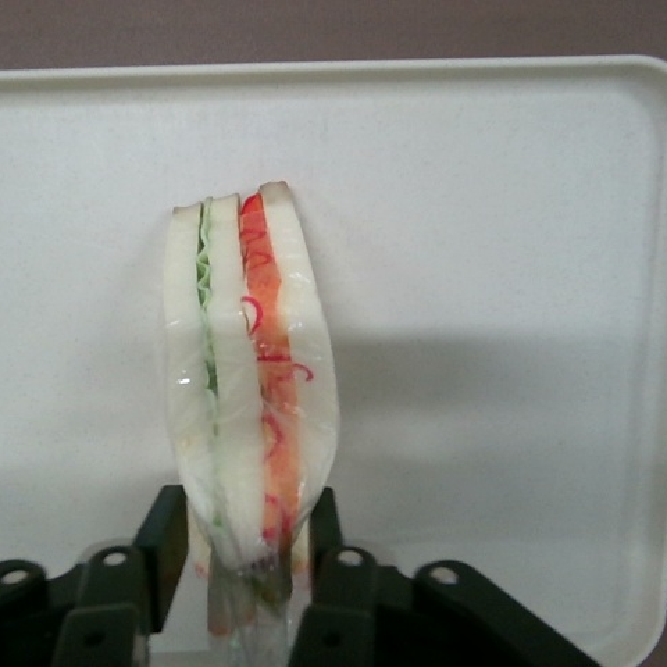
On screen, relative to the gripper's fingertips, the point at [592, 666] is lower.
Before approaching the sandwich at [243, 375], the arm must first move 0.1 cm to the left and 4.4 cm up.
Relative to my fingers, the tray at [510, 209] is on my right.
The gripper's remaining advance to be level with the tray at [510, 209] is 6.3 cm.
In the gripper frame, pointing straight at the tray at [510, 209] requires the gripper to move up.
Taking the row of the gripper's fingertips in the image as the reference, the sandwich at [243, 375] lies above it.
